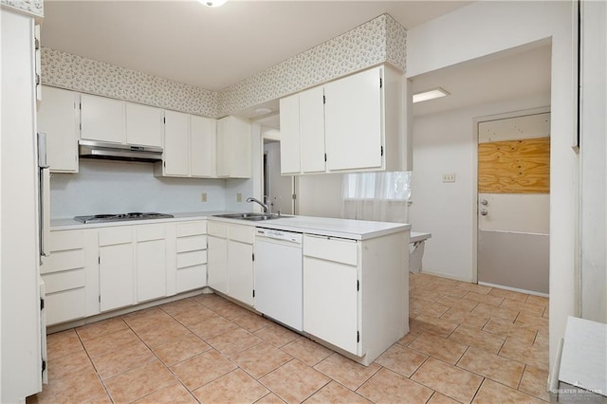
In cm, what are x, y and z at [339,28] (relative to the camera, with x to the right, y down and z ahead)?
(28, -134, 233)

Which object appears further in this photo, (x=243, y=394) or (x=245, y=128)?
(x=245, y=128)

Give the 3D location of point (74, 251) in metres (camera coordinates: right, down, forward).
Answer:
(-1.88, 0.41, 2.47)

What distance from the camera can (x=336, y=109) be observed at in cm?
248

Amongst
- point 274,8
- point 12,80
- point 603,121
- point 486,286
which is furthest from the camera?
point 486,286

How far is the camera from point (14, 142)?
1.49 metres

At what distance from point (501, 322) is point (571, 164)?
162 cm

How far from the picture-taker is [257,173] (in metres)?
3.85

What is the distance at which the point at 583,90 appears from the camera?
117 centimetres

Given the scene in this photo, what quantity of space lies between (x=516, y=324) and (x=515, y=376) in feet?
3.05

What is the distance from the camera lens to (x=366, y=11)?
211 centimetres

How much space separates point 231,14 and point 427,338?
111 inches

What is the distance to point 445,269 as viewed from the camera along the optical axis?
413 cm

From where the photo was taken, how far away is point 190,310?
2896 mm

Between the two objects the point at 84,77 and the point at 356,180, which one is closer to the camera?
the point at 84,77

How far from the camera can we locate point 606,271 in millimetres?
1076

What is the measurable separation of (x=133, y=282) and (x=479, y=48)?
335 centimetres

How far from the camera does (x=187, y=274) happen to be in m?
3.15

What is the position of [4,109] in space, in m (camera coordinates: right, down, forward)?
(-1.45, -0.45, 1.46)

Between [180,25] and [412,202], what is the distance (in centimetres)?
352

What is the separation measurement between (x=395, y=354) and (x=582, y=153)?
1625mm

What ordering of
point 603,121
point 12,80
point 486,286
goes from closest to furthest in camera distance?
point 603,121 < point 12,80 < point 486,286

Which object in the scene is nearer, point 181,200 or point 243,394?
point 243,394
